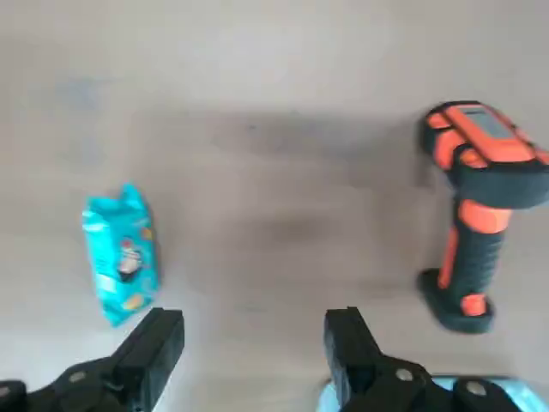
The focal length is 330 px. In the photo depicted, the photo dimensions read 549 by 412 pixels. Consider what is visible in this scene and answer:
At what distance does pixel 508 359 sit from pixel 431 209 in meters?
0.23

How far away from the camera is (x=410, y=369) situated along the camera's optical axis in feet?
0.31

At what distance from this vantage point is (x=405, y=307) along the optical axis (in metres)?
0.36

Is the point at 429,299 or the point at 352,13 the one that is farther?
the point at 429,299

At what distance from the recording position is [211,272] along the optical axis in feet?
1.13

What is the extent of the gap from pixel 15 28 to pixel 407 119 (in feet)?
1.10

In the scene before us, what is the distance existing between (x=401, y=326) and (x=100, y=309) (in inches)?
13.11

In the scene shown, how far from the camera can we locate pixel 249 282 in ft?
1.15

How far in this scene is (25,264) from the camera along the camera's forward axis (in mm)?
337

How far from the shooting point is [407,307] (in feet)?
1.19

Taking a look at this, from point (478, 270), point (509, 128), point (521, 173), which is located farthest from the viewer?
point (478, 270)

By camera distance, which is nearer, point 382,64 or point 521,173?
point 521,173

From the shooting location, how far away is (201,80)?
28.1cm

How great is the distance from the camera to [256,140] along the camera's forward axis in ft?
0.98

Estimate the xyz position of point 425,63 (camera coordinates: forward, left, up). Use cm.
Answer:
(27.9, -12.6, 12.4)

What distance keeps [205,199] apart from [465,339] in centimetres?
33.4

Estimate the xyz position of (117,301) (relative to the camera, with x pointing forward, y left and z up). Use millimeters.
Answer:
(307, 148, -86)
